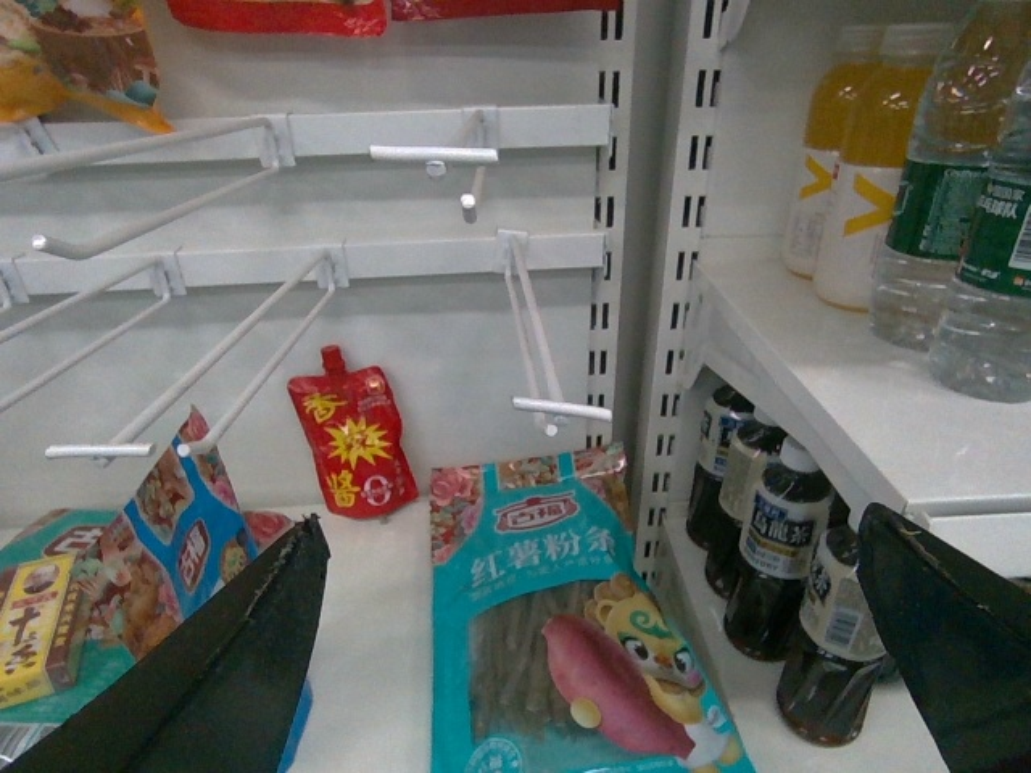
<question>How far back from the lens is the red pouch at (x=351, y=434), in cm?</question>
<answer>61.6 cm.</answer>
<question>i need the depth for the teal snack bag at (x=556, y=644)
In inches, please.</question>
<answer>18.0 in.</answer>
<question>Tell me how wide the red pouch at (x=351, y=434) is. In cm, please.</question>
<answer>9.1 cm.</answer>
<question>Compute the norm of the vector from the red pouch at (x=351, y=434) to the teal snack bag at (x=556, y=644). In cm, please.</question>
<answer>28.5 cm.</answer>
